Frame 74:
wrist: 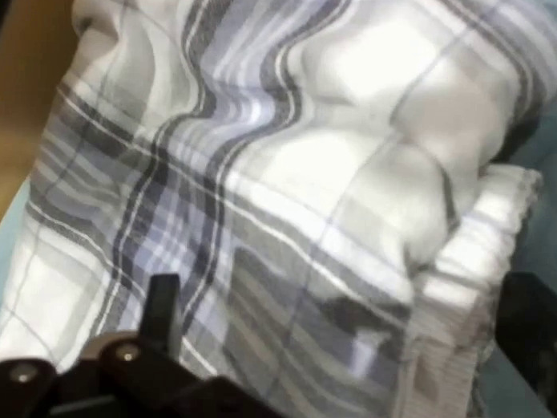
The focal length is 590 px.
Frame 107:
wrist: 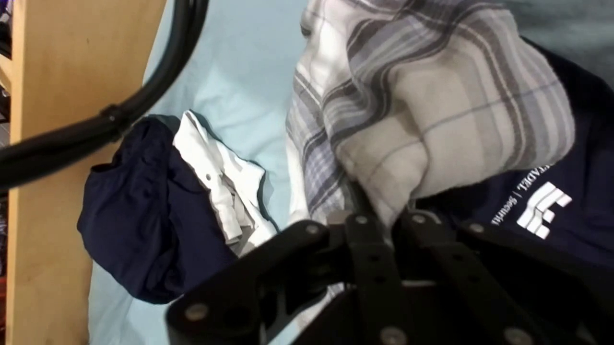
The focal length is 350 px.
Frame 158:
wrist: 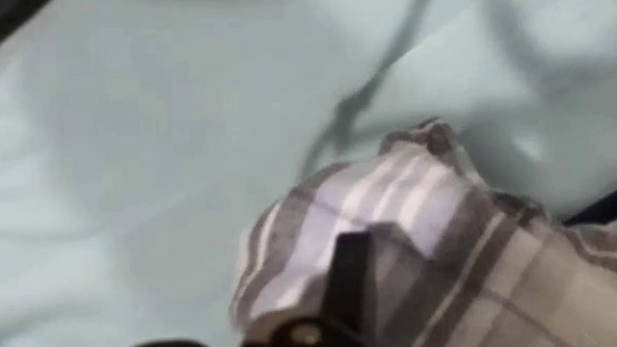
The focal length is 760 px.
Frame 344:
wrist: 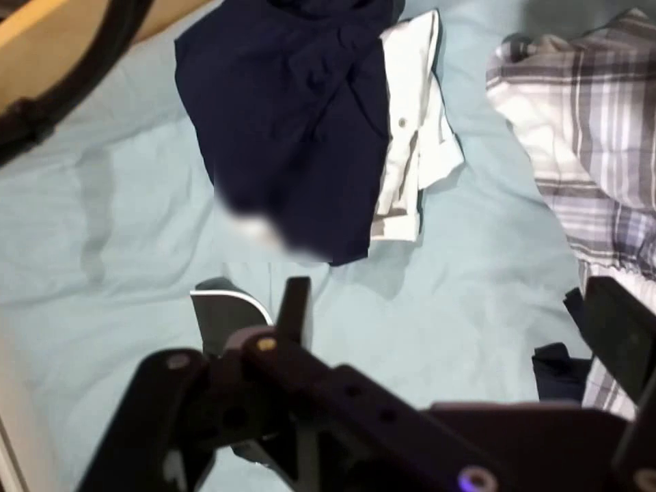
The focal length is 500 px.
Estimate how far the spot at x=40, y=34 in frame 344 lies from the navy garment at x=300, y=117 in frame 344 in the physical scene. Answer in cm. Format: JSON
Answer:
{"estimate_cm": 29.5}
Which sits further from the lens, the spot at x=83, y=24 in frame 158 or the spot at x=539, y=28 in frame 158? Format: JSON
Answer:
{"estimate": "spot at x=83, y=24 in frame 158"}
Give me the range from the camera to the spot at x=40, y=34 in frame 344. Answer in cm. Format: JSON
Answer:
{"estimate_cm": 52.9}
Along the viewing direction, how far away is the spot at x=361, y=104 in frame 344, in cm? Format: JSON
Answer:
{"estimate_cm": 44.9}
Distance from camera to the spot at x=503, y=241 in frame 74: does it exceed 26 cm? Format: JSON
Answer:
{"estimate": false}
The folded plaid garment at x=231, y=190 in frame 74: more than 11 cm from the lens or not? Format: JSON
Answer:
{"estimate": true}
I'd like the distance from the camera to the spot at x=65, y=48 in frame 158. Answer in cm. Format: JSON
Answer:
{"estimate_cm": 38.8}
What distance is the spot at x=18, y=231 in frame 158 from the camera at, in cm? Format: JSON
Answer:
{"estimate_cm": 38.1}
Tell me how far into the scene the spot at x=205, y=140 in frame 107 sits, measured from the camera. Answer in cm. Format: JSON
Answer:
{"estimate_cm": 47.1}
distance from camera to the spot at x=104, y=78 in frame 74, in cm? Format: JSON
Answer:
{"estimate_cm": 25.7}
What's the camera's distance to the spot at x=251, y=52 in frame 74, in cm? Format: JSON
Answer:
{"estimate_cm": 21.0}
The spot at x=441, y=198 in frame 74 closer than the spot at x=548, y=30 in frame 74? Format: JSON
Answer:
{"estimate": true}
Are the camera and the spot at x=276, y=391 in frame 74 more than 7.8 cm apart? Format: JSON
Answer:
{"estimate": true}
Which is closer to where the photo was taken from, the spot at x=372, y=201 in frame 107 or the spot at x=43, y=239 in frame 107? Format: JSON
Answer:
{"estimate": "spot at x=372, y=201 in frame 107"}
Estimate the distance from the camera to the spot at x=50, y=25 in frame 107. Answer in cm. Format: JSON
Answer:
{"estimate_cm": 36.2}
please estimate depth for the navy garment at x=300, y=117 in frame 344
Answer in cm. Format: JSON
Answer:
{"estimate_cm": 45.1}
